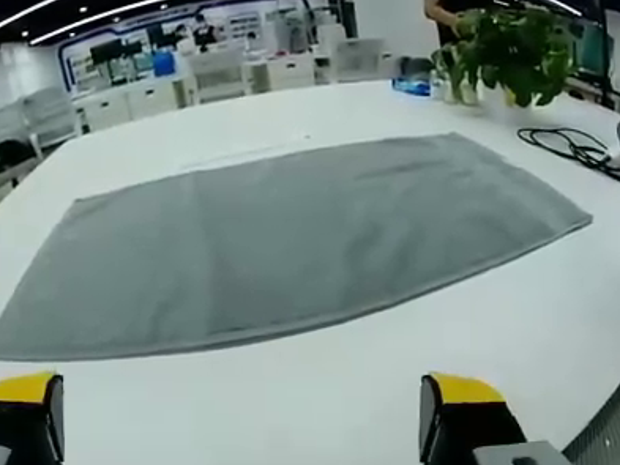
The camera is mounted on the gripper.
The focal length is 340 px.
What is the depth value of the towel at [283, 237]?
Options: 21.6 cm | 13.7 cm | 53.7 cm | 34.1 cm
34.1 cm
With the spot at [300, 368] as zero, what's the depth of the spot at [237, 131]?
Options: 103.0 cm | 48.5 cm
48.5 cm
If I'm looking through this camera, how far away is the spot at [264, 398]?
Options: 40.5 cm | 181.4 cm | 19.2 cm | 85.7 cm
19.2 cm
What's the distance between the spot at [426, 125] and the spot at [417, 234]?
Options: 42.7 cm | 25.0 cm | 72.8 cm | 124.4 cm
42.7 cm
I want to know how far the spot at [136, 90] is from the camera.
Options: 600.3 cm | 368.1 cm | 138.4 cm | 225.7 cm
225.7 cm
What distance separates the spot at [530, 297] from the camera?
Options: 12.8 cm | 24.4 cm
24.4 cm
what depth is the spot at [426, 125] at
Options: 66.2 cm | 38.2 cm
66.2 cm
